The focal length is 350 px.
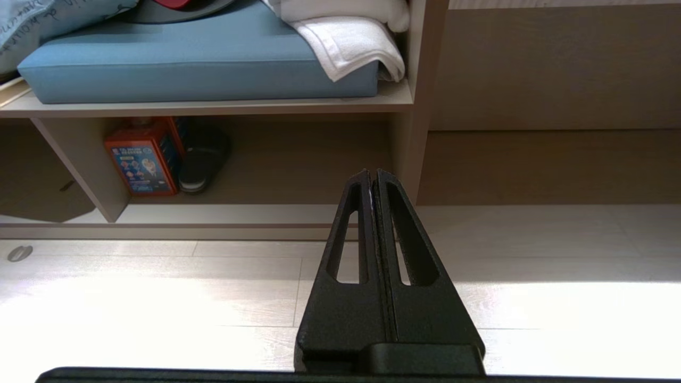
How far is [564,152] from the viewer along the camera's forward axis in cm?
118.1

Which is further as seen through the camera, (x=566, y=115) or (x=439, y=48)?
(x=566, y=115)

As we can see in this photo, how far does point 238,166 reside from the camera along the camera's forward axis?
109.9 centimetres

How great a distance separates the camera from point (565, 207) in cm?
101.4

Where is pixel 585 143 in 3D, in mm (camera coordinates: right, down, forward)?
(859, -178, 1213)

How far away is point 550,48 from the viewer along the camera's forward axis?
1.06 metres

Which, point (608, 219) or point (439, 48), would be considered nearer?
point (439, 48)

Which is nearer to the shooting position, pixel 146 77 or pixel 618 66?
pixel 146 77

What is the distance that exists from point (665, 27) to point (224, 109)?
125.3cm

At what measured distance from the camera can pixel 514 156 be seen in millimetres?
1177

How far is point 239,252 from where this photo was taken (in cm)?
95.7

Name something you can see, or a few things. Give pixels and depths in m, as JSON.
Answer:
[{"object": "pale floor", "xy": [159, 298], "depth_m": 0.865}, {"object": "blue cushion", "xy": [187, 64], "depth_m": 0.662}, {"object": "dark shoe", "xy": [205, 159], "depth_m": 1.038}, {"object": "shoe shelf", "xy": [223, 213], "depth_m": 0.960}, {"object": "orange box", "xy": [141, 157], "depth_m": 0.927}]

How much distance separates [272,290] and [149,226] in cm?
39.5

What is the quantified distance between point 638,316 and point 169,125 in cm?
126.9

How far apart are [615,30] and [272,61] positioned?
3.364ft

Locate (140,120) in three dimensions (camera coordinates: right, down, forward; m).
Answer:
(-0.554, -0.203, 0.955)

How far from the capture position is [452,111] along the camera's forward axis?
1227mm

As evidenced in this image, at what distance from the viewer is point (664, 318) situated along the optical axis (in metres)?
0.77
